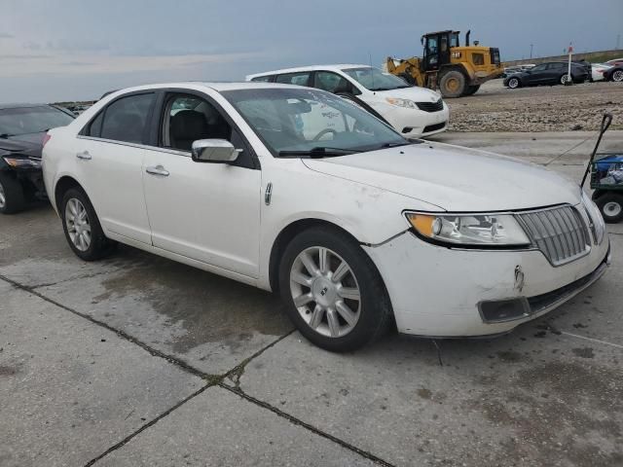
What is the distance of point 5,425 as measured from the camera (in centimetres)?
269

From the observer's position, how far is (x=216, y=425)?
2623 mm

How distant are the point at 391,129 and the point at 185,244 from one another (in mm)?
1834

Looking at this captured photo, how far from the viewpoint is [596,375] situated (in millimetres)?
2854

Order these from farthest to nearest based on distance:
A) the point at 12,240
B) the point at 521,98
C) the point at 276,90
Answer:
the point at 521,98, the point at 12,240, the point at 276,90

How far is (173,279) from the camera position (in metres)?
4.59

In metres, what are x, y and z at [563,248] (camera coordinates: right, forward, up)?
(1.35, 2.95, -0.08)

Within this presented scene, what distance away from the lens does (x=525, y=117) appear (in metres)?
15.2

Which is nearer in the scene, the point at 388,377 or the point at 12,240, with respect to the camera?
the point at 388,377

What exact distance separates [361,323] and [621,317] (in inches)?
67.4

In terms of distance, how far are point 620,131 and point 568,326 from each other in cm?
920

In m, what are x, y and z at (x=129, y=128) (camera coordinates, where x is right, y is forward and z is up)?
(-1.47, 4.46, 0.85)

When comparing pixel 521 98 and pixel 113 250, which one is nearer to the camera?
pixel 113 250

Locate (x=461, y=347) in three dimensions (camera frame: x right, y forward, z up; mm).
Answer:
(876, 3213, -666)

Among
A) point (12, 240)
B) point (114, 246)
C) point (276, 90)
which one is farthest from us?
point (12, 240)

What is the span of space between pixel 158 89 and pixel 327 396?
110 inches

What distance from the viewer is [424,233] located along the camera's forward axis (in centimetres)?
275

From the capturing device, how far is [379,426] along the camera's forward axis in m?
2.55

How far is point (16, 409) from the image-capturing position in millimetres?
2828

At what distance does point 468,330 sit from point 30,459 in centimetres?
214

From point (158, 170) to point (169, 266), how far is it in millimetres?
1204

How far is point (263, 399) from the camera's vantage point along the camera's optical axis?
2.82 m

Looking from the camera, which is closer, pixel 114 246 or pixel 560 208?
pixel 560 208
